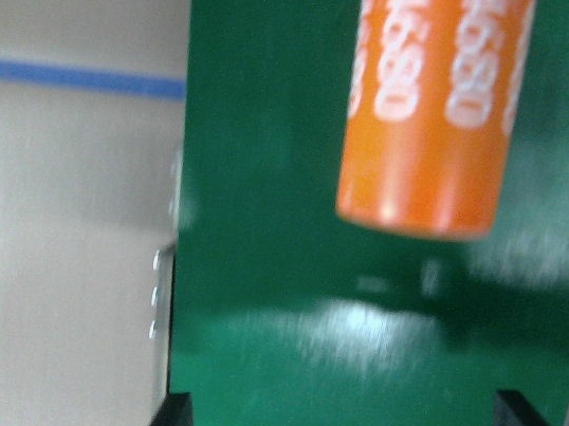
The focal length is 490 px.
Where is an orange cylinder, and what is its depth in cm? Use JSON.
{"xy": [443, 31], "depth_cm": 12.2}
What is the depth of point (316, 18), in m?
0.15
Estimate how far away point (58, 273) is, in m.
0.25
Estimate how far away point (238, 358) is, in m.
0.18
